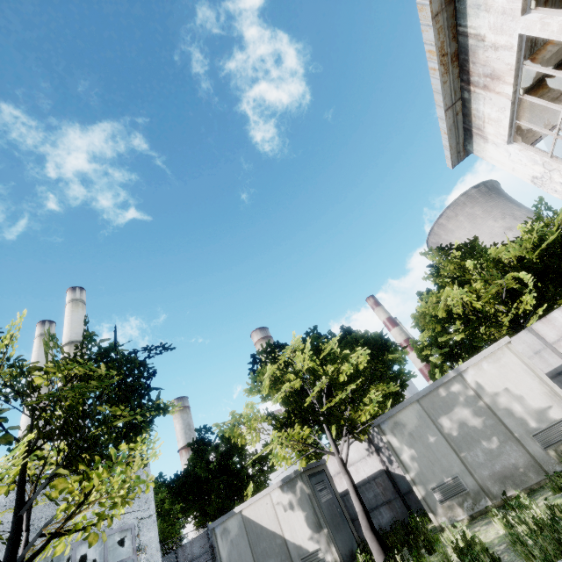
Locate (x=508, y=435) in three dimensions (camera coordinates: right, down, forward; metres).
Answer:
(6.91, 4.67, 8.52)

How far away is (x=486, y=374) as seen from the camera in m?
9.30

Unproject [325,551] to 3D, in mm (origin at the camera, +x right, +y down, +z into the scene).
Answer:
(1583, 9639, 10031)

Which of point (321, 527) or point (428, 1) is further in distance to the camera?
point (321, 527)

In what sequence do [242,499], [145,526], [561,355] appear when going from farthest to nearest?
[242,499] → [145,526] → [561,355]

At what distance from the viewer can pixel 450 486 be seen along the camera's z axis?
8.81 meters

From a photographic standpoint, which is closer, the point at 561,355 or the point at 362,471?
the point at 561,355

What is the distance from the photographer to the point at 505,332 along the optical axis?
13.7 meters

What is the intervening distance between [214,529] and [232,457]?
10.8 m

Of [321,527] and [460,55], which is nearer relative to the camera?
[460,55]

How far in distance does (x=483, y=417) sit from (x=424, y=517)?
207 inches

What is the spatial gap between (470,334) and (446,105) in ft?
35.2

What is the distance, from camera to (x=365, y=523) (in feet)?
29.5

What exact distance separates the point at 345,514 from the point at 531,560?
28.0 ft

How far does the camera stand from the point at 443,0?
7422mm

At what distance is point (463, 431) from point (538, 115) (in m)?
11.6

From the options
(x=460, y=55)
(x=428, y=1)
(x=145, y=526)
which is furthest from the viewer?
(x=145, y=526)

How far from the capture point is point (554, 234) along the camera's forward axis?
46.2ft

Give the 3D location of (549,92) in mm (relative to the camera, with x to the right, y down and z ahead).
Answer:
(9897, -6949, 10367)

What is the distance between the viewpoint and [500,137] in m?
9.56

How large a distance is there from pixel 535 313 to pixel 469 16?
1184 cm

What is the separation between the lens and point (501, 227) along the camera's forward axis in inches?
2726

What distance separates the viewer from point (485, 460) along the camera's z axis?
8.61 metres
